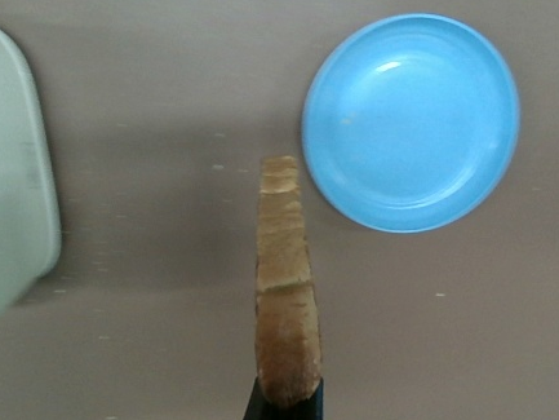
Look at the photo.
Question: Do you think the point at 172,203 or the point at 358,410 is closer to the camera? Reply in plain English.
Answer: Of the point at 358,410 and the point at 172,203, the one nearer the lens is the point at 172,203.

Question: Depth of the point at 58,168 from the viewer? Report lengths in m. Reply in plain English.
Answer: In camera coordinates, the point at 58,168 has a depth of 0.467m.

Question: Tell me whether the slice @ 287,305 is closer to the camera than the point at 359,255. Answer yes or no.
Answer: yes

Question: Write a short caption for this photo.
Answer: A gripper holds a brown, bread-like piece above a table beside a blue plate.

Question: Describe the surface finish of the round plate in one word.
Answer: Glossy

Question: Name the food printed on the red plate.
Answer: The plate is plain blue.

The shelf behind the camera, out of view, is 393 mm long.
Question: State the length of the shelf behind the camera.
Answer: The shelf behind the camera is 393 mm long.

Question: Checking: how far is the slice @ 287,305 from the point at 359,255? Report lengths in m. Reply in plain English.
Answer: The distance separating the slice @ 287,305 and the point at 359,255 is roughly 0.381m.

